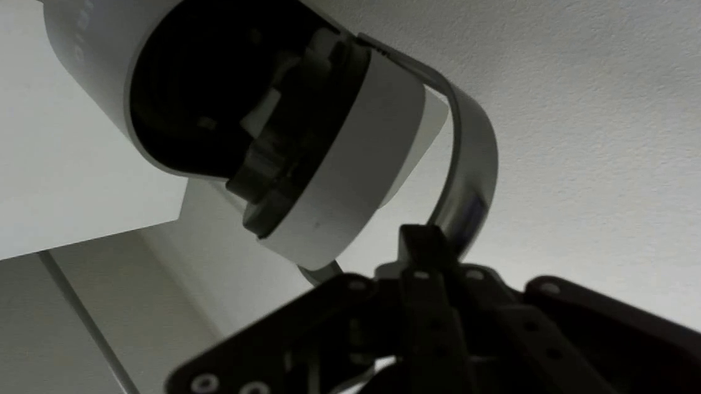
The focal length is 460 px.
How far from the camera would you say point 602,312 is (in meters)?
0.111

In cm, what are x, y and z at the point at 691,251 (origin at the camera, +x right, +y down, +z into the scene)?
(35.9, 5.8, 48.7)

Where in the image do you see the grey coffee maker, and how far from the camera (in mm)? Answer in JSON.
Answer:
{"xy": [99, 51], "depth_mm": 195}

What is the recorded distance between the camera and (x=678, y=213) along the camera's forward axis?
48.6 centimetres

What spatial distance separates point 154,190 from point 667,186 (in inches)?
24.11

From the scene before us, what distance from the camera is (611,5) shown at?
483mm

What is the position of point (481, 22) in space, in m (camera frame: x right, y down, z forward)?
(0.160, -0.213, 0.565)

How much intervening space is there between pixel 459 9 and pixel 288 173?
481 millimetres

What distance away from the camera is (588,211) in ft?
1.767

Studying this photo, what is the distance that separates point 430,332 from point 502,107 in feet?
1.729

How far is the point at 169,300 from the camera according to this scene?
1056 millimetres

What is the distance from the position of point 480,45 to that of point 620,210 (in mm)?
254

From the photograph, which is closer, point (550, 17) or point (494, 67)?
point (550, 17)

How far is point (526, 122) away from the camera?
55.9 centimetres

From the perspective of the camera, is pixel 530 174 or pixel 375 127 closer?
pixel 375 127

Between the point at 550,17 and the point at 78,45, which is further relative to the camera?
the point at 550,17

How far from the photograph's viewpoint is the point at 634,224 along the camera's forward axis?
1.683ft

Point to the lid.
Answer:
(368, 158)

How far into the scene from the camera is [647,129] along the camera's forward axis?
1.596ft
